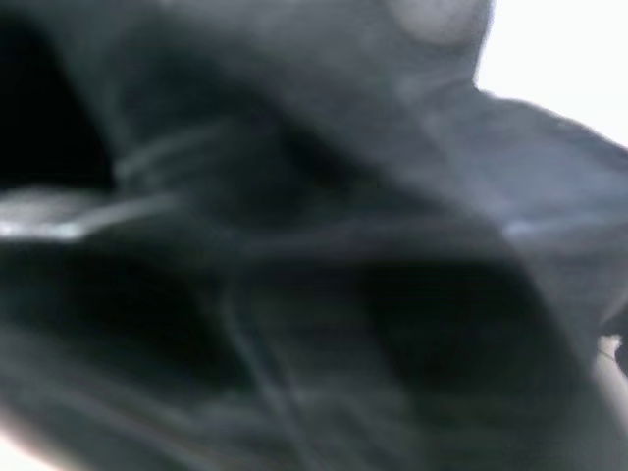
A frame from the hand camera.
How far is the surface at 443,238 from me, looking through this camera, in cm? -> ~8.4 centimetres.
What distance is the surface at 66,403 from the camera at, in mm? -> ~64 millimetres.
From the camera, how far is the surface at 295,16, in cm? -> ~11.6 centimetres.
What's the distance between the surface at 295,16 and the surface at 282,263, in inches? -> ~3.2 inches.
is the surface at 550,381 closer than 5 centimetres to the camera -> Nope.
